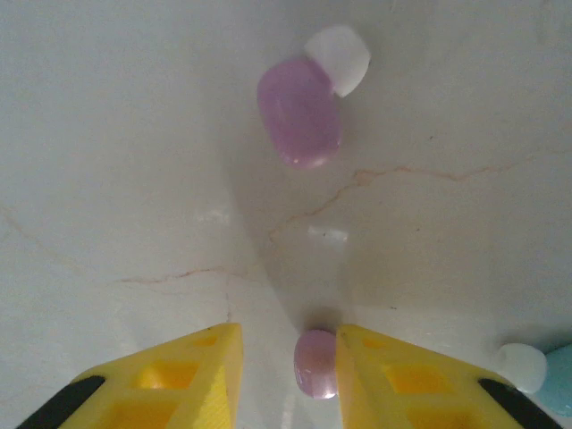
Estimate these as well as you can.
(1) Work out how far pixel (384, 119) is from the camera's viewpoint. [centimetres] Round it.
Solution: 7 cm.
(2) which is nearer, the purple earbud at (315, 362) or pixel (186, 59)
Solution: Pixel (186, 59).
(3) Of pixel (377, 371) and pixel (86, 289), which sits deeper in the scene?
Solution: Pixel (86, 289).
(4) How far back from the lens is pixel (400, 202)? [centimetres] Round it.
Solution: 8 cm.
(5) Camera distance of pixel (307, 63)? [centimetres] Round it.
Solution: 7 cm.
(6) the depth at pixel (58, 170)? [centimetres] Round it.
Solution: 9 cm.
